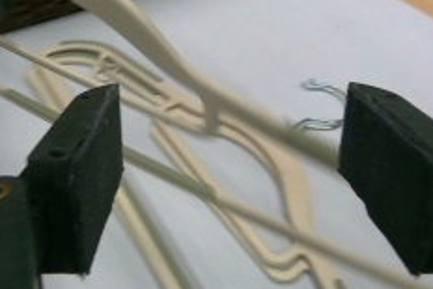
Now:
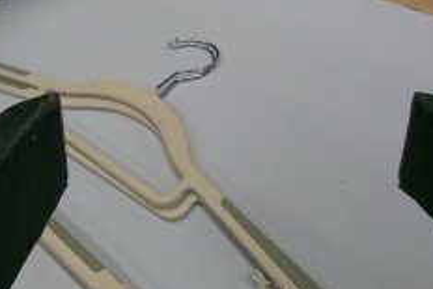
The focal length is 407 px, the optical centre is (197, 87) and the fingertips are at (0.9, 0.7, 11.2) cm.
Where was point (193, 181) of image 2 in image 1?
[307, 248]
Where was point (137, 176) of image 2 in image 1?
[252, 225]
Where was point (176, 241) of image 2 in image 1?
out of view
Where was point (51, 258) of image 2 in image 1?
[157, 285]
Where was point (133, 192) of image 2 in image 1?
[246, 241]
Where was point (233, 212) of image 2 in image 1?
out of view
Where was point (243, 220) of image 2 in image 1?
out of view
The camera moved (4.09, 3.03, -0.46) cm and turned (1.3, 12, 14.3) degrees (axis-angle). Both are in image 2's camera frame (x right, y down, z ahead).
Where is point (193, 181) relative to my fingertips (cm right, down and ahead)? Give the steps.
Match in image 1: (307, 248)
Lens distortion: small
Corrected for the turn = (307, 248) rotated by (-1.3, -12, -14.3) degrees = (256, 231)
Parallax in x = 256 - 193 = 63 px
Pixels from centre = 256 - 197 = 59 px
Depth = (focal length * move right - pixels from centre * move ahead) / parallax = (407 * 4.09 - 59 * (-0.46)) / 63 = (1664.63 - (-27.14)) / 63 = 1691.77 / 63 = 26.9 cm
Right of the camera = (x - centre x) * depth / focal length = (193 - 197) * 26.9 / 407 = -0.3 cm
Down from the camera = (y - centre y) * depth / focal length = (181 - 87) * 26.9 / 407 = 6.2 cm
Offset = (right, down, depth) - fingertips = (-0.3, 6.2, 26.9) - (0.9, 0.7, 11.2) = (-1.2, 5.5, 15.7) cm
Is that point where the fingertips would close? no
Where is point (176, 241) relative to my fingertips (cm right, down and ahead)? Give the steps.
Match in image 1: out of view, so can't triangulate
Depth: about 23.7 cm
Right of the camera = (x - centre x) * depth / focal length = (176 - 197) * 23.7 / 407 = -1.2 cm
Down from the camera = (y - centre y) * depth / focal length = (241 - 87) * 23.7 / 407 = 9.0 cm
Offset = (right, down, depth) - fingertips = (-1.2, 9.0, 23.7) - (0.9, 0.7, 11.2) = (-2.1, 8.3, 12.5) cm
Is that point where the fingertips would close? no
